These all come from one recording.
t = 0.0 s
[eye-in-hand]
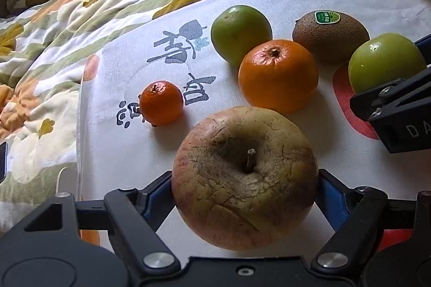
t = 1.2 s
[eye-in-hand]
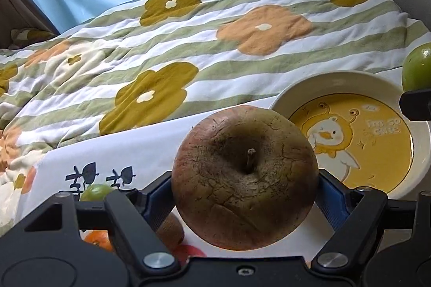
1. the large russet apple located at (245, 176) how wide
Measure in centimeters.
6.4
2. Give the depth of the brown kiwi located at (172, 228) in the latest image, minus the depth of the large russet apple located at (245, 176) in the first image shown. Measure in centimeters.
15.4
